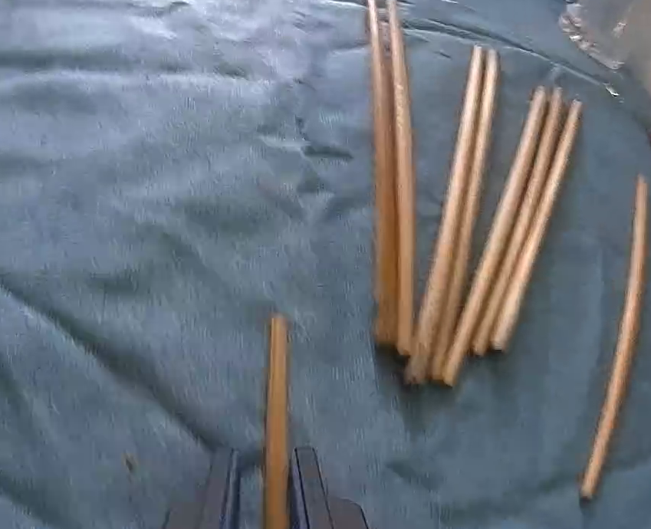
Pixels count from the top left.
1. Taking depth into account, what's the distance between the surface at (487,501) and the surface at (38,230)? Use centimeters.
17.9 centimeters
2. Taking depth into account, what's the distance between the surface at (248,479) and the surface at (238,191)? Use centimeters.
10.0 centimeters
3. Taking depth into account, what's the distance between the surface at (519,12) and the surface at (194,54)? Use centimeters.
32.5 centimeters
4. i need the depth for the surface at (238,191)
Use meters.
0.169 meters
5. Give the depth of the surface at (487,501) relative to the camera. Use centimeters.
13.8 centimeters
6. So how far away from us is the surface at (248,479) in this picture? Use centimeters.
12.1 centimeters
